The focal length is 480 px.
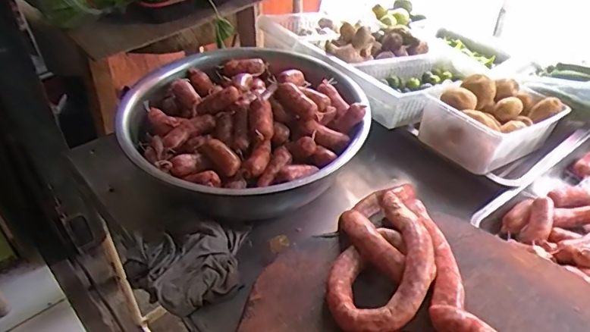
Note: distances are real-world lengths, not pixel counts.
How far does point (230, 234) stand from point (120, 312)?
96.3cm

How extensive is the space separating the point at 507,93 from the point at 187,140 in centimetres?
54.6

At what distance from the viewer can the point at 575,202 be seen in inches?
28.28

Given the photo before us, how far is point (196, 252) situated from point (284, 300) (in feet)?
0.584

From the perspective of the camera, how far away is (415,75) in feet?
2.995

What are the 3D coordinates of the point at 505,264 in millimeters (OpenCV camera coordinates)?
(237, 112, 541)

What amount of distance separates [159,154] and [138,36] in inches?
10.78

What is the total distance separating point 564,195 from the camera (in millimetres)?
726

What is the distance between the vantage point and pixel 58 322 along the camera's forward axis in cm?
132.6

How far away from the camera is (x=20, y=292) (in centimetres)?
139.6

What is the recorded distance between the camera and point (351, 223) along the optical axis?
540mm

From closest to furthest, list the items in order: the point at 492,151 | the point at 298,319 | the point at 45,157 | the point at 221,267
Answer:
the point at 298,319 < the point at 221,267 < the point at 492,151 < the point at 45,157

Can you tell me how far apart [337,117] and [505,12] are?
70.49 inches

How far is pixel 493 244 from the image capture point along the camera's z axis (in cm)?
56.6

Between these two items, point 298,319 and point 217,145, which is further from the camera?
point 217,145

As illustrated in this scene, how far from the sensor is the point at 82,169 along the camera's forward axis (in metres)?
0.833

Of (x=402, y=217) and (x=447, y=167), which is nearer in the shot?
(x=402, y=217)

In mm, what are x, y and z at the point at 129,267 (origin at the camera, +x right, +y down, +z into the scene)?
(-224, 137, 650)

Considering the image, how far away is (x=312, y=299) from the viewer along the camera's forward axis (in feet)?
1.654

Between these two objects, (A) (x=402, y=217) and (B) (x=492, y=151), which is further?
(B) (x=492, y=151)

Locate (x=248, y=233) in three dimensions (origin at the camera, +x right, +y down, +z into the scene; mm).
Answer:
(-68, 99, 704)

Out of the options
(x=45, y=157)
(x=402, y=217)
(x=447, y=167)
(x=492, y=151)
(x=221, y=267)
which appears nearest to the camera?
(x=402, y=217)

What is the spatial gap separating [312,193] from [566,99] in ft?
1.599
